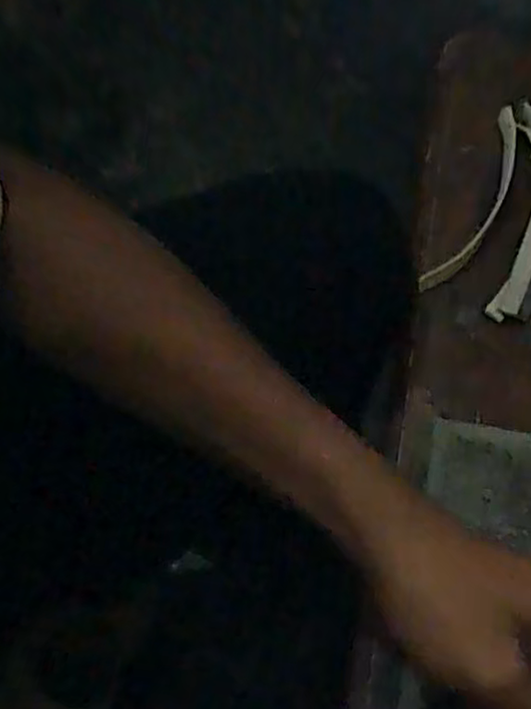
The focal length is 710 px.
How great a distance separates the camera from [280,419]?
0.295m

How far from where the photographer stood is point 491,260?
1.461ft

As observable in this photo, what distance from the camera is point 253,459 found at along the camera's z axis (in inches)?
11.67

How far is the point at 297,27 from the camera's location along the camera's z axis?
523 mm

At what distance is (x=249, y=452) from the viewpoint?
0.297 meters

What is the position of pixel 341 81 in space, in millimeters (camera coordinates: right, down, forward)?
(60, -196, 553)

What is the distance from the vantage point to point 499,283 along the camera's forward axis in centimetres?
44.0

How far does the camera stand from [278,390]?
301mm

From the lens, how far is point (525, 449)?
1.224 feet

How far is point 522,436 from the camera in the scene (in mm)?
376
